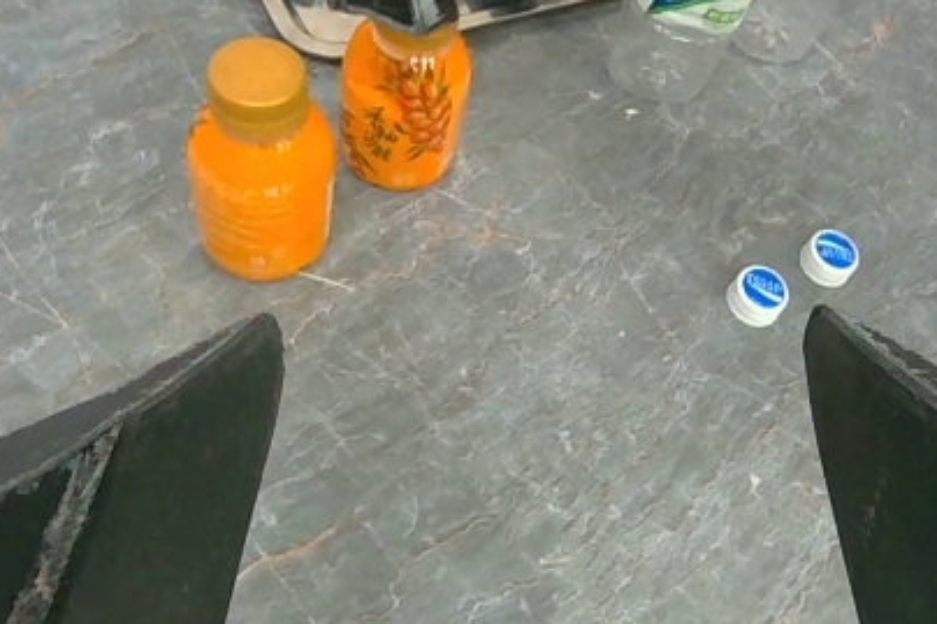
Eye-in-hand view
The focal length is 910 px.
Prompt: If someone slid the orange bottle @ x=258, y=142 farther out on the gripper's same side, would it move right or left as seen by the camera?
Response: Left

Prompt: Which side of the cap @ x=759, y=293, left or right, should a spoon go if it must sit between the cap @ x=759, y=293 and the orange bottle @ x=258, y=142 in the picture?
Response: Left

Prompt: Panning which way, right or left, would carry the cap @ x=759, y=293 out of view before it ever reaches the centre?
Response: Left

